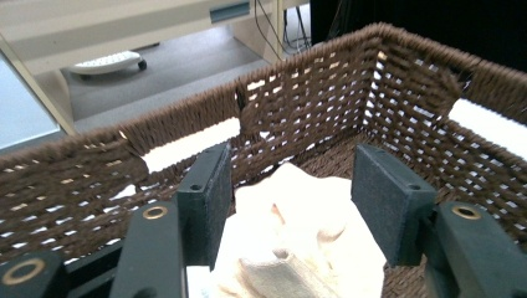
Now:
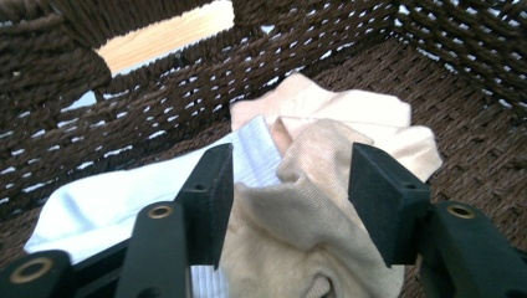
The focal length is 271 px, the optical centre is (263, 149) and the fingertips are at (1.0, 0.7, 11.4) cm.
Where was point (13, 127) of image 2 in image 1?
[73, 213]
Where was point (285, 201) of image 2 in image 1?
[279, 272]
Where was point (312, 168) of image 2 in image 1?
[299, 245]
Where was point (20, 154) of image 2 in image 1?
[72, 234]
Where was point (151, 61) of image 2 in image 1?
[177, 161]
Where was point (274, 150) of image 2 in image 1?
[270, 229]
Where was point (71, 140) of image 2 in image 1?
[110, 222]
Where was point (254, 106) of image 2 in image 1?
[253, 190]
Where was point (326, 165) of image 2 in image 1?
[310, 242]
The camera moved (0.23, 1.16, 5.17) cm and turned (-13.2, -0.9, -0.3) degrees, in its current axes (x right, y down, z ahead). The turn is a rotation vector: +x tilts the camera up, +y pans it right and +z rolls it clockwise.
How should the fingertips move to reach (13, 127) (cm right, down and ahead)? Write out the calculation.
Same point in image 1: (73, 213)
Lens distortion: small
With the camera's turn undone = (73, 213) rotated by (13.2, 0.9, 0.3) degrees = (84, 148)
Shift in x = 84 − 13 = 71 px
Pixels from centre = 84 − 263 = -179 px
Depth = (focal length × move right − pixels from centre × move ahead) / shift = (271 × 0.23 − (-179) × 5.17) / 71 = (62.33 − (-925.43)) / 71 = 987.76 / 71 = 13.9 cm
Right of the camera ≈ -13.0 cm
Down from the camera ≈ -1.1 cm
Offset = (right, down, depth) − fingertips = (-13.0, -1.1, 13.9) − (1.0, 0.7, 11.4) = (-14.0, -1.8, 2.5) cm
Between the fingers? no
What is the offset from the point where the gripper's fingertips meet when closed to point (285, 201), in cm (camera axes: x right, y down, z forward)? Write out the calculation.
Same point in image 1: (279, 272)
Lens distortion: small
With the camera's turn undone = (279, 272) rotated by (13.2, 0.9, 0.3) degrees = (282, 203)
Shift in x = 282 − 285 = -3 px, too small to triangulate
Depth by eye ≈ 10.6 cm
Right of the camera = (x − centre x) × depth / focal length = (285 − 263) × 10.6 / 271 = 0.9 cm
Down from the camera = (y − centre y) × depth / focal length = (201 − 149) × 10.6 / 271 = 2.0 cm
Offset = (right, down, depth) − fingertips = (0.9, 2.0, 10.6) − (1.0, 0.7, 11.4) = (-0.1, 1.3, -0.8) cm
Between the fingers? maybe
